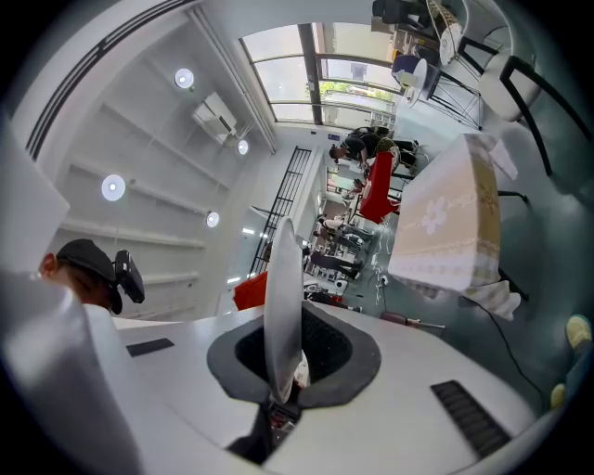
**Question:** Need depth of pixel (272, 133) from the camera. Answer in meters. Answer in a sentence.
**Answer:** The camera is separated from pixel (272, 133) by 5.22 m.

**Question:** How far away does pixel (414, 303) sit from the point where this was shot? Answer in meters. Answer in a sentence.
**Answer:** The photo places pixel (414, 303) at a depth of 1.20 m.

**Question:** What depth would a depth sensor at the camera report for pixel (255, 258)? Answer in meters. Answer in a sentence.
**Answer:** In this image, the depth of pixel (255, 258) is roughly 5.58 m.

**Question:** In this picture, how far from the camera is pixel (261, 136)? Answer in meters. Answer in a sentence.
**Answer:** Judging by eye, pixel (261, 136) is 5.37 m from the camera.

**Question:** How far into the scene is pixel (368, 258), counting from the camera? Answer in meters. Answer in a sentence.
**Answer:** Pixel (368, 258) is at a depth of 3.23 m.

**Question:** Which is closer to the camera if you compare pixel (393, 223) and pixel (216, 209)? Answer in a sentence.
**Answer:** Of pixel (216, 209) and pixel (393, 223), the one nearer the lens is pixel (393, 223).

